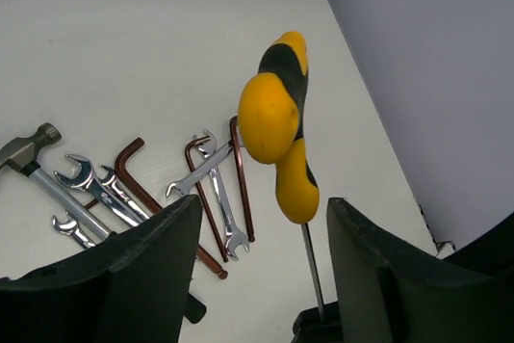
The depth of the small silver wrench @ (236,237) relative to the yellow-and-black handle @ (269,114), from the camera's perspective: farther.
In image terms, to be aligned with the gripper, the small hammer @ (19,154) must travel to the right.
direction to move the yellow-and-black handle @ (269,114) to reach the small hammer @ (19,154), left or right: left
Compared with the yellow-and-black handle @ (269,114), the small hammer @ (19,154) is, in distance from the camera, farther.
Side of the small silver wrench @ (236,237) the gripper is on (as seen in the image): right
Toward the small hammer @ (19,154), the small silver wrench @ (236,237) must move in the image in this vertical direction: up.
